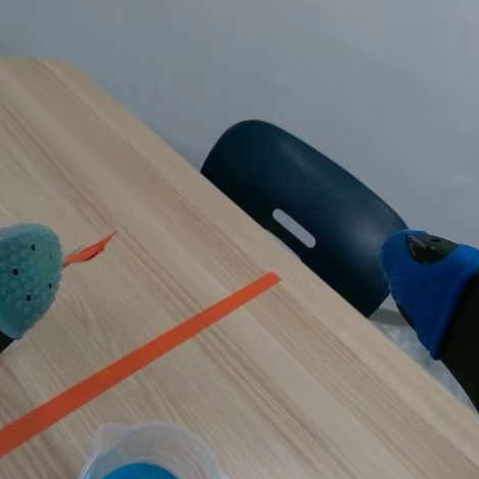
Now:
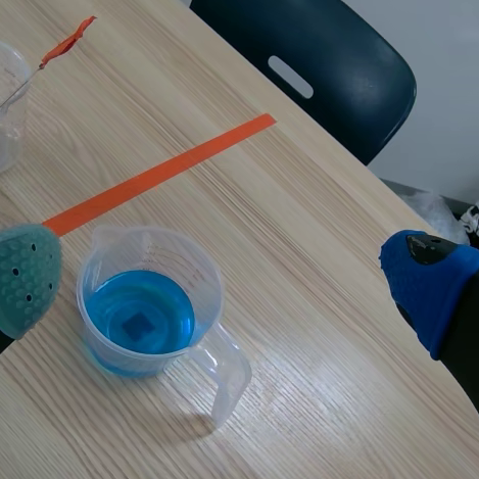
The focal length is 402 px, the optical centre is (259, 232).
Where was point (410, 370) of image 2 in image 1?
out of view
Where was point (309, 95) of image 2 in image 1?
[312, 245]
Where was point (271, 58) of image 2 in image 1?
[275, 211]
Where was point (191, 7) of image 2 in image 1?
[202, 171]
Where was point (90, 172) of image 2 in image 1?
[98, 343]
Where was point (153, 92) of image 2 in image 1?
[164, 256]
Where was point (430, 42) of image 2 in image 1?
[422, 185]
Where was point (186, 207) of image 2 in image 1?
[190, 378]
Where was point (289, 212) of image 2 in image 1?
[295, 378]
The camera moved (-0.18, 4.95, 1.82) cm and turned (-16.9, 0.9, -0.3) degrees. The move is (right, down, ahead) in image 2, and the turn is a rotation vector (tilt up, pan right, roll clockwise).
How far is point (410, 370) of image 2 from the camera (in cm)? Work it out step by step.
Same point in image 1: out of view, so can't triangulate
Estimated depth ≈ 40.9 cm
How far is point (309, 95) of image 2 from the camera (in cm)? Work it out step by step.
Same point in image 1: (312, 245)
Lens distortion: small
Corrected for the turn = (312, 245) rotated by (16.9, -0.9, 0.3) degrees = (308, 124)
Parallax in y = 124 − 95 = 29 px
Pixels from centre = 124 − 232 = -108 px
Depth = (focal length × move down − pixels from centre × move ahead) / parallax = (402 × 4.95 − (-108) × 1.82) / 29 = (1989.9 − (-196.56)) / 29 = 2186.46 / 29 = 75.4 cm
